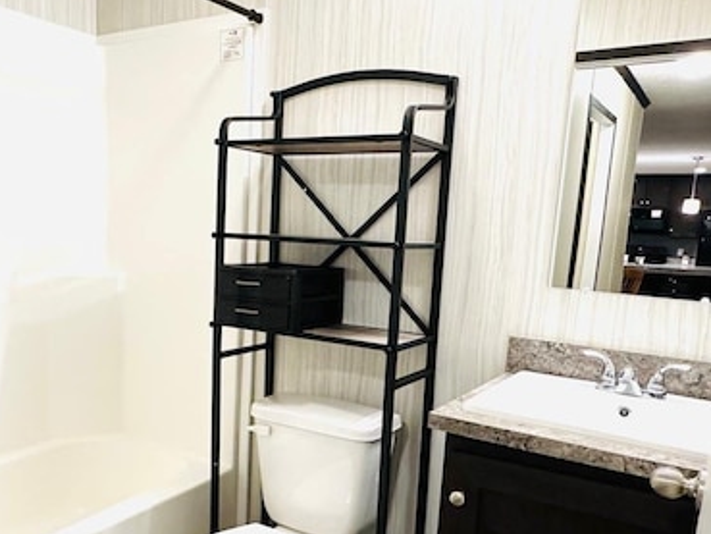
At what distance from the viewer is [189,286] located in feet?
8.09

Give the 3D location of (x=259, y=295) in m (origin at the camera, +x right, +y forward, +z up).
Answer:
(-0.28, 1.98, -0.09)

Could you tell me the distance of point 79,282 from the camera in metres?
2.58

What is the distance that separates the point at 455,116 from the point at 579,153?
0.35 m

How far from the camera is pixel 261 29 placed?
229 centimetres

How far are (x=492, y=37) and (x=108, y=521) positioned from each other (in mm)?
1737

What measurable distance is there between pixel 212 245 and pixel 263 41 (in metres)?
0.69

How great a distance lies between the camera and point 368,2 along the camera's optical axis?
2.14 metres

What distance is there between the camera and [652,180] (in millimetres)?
1863

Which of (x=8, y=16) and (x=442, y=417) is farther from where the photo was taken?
(x=8, y=16)

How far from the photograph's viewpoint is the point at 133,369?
103 inches

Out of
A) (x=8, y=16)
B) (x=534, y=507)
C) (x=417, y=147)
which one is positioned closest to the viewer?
(x=534, y=507)

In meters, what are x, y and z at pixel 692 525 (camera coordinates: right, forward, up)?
(0.59, 1.24, -0.46)

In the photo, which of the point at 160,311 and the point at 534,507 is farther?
the point at 160,311

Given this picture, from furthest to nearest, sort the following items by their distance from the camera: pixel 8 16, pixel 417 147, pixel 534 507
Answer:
1. pixel 8 16
2. pixel 417 147
3. pixel 534 507

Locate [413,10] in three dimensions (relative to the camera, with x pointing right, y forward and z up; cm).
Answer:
(16, 208, 73)

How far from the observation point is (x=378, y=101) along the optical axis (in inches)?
85.0

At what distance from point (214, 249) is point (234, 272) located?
13.0 inches

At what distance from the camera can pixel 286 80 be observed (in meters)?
2.30

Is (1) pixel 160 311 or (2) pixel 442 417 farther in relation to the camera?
(1) pixel 160 311

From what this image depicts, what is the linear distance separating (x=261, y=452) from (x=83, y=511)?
97 cm

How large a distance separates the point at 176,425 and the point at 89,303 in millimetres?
588

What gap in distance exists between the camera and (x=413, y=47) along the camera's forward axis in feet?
6.86
